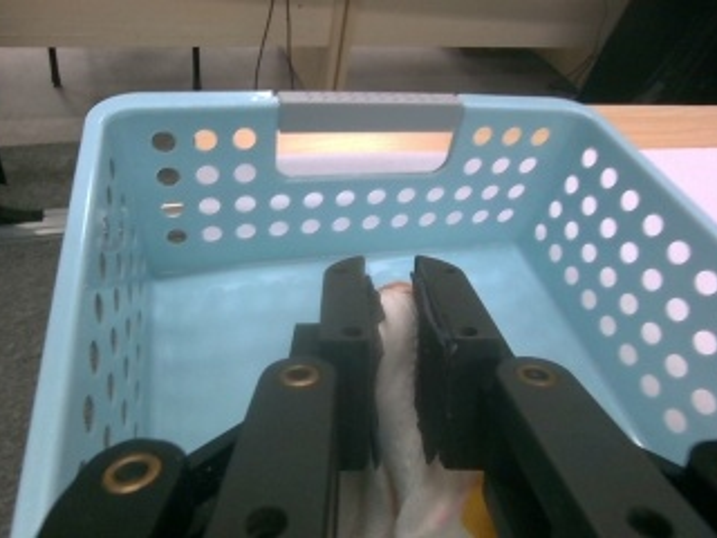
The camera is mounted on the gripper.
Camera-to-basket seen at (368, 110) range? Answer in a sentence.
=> I'd say 19.6 cm.
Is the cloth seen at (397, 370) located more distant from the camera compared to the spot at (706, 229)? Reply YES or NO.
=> NO
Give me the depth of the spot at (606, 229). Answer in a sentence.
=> It's roughly 21.5 cm from the lens.
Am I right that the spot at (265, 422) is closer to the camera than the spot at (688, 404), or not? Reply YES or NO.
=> YES
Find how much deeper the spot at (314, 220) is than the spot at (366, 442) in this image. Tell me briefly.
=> About 14.4 cm.
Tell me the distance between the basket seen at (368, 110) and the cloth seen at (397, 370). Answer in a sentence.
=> My estimate is 13.5 cm.
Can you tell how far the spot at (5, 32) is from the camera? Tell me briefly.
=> 105.5 cm.
